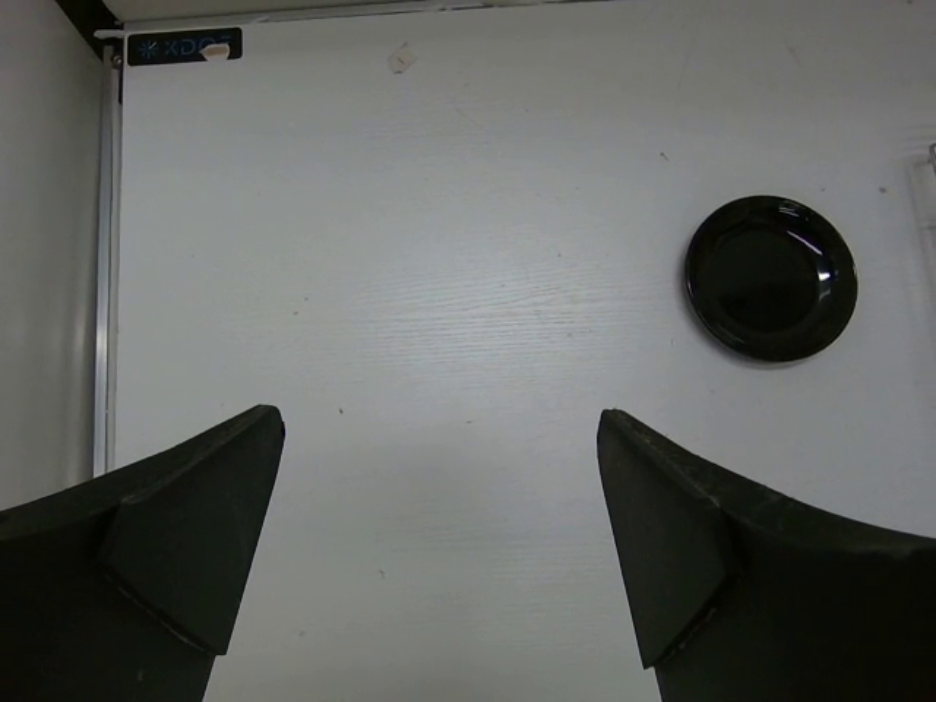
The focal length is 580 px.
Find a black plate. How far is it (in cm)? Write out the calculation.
Position in the image: (771, 281)
Endpoints: (709, 217), (832, 340)
Apparent span = √((832 − 709)² + (340 − 217)²) = 174 px
True span ≈ 14.8 cm
Distance from the camera = focal length × true span ÷ apparent span = 580 × 14.8 ÷ 174 = 49.3 cm
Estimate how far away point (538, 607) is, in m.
0.466
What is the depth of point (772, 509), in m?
0.080
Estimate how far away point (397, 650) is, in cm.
46.0
